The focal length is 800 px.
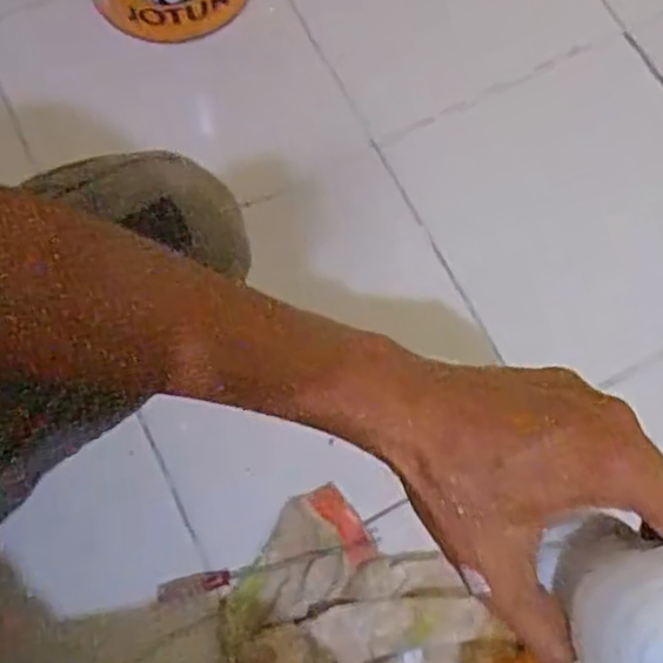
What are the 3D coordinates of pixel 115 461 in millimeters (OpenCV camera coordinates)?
(-190, 110, 736)

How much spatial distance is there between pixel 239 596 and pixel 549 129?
555 mm

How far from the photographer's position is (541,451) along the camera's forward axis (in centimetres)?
32.4

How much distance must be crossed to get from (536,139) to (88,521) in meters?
0.585

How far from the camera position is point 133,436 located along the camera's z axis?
744 mm

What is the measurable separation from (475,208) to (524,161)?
75 mm

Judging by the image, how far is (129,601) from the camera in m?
0.705

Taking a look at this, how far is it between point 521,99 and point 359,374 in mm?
598

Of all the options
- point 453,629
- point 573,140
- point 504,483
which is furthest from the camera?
point 573,140

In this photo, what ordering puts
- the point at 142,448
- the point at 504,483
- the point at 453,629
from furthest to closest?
the point at 142,448
the point at 453,629
the point at 504,483

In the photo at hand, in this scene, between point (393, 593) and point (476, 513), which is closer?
point (476, 513)

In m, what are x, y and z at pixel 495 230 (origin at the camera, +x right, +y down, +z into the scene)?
(0.183, -0.114, 0.882)

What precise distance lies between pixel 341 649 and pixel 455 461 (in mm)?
383

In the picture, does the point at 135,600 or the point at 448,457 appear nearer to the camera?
the point at 448,457

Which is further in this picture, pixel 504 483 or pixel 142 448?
pixel 142 448

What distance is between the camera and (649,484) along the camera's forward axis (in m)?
0.322

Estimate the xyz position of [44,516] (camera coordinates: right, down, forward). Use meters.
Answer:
(-0.242, 0.151, 0.712)

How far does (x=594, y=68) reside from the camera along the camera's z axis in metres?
0.833

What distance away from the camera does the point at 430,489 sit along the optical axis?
0.335 m

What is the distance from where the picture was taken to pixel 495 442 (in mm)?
329

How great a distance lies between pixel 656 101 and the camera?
81.6 centimetres

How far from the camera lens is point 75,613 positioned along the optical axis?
697mm

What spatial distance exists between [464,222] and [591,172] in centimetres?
14.7
